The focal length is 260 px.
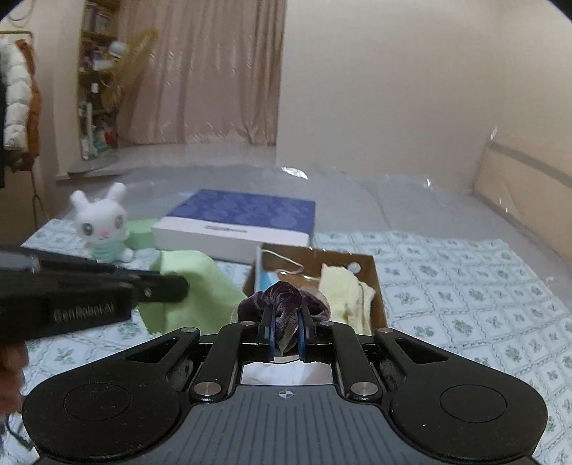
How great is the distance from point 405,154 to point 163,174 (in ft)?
3.99

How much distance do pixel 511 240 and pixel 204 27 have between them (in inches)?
91.33

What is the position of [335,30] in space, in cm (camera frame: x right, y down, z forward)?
(23.9, -103.3, 94.7)

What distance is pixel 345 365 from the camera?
0.07 metres

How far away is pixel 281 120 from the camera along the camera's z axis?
118.9 cm

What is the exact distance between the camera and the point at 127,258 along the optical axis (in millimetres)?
533

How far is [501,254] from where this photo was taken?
0.66m

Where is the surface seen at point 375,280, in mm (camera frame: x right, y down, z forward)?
(156, 57, 442)

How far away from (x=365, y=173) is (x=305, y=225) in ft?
2.76

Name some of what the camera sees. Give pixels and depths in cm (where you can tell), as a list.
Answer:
- blue-and-white flat box (240, 222): 59.8 cm
- dark purple velvet scrunchie (282, 300): 13.3 cm
- pale yellow cloth (343, 290): 39.3 cm
- white string (286, 261)
- green block (139, 234): 56.8 cm
- floral patterned mat (465, 286): 50.9 cm

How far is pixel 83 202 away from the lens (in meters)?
0.43

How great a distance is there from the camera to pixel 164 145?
6.106 ft

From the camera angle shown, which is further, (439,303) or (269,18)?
(269,18)

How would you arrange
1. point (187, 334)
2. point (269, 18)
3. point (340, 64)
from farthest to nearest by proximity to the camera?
point (269, 18) > point (340, 64) > point (187, 334)

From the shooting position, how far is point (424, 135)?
3.942 ft

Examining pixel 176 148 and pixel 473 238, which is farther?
pixel 176 148

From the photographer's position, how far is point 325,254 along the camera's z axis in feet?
1.63

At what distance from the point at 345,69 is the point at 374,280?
1.10 metres
